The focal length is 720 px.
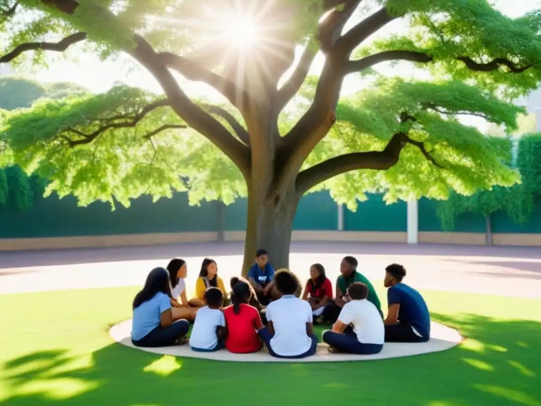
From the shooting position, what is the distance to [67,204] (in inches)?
1347

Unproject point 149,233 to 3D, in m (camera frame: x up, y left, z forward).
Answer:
(-1.60, 6.28, 37.62)

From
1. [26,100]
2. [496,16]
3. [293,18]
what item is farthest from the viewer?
[26,100]

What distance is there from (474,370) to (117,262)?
1917 centimetres

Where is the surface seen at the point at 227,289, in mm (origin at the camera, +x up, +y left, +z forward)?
(-2101, 1033, 17453)

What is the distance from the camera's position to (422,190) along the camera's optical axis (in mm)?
16436

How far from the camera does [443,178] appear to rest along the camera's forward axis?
51.9ft

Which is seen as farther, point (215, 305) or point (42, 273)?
point (42, 273)

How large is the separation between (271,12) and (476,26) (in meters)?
3.32

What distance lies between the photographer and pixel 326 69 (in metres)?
12.6

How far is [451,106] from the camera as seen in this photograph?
14529mm

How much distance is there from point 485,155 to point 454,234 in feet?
85.6

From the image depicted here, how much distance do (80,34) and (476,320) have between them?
8321 millimetres

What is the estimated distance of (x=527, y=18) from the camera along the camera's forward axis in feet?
37.1

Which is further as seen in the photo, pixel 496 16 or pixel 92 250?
pixel 92 250

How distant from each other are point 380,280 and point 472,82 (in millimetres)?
6170

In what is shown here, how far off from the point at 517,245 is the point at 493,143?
2438cm

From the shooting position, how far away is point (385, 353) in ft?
29.3

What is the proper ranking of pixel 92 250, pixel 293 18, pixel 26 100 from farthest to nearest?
1. pixel 26 100
2. pixel 92 250
3. pixel 293 18

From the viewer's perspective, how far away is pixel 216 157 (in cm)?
1826

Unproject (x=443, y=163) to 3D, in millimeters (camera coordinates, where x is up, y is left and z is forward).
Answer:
(832, -3663, 15257)

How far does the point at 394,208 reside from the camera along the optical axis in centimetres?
4105

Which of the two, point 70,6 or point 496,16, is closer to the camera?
point 70,6
